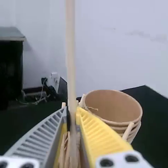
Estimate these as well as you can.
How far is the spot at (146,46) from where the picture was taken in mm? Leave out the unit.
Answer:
669
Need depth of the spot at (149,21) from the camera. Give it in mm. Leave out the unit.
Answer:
639
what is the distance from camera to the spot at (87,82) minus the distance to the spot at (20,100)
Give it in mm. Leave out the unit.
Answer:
-469
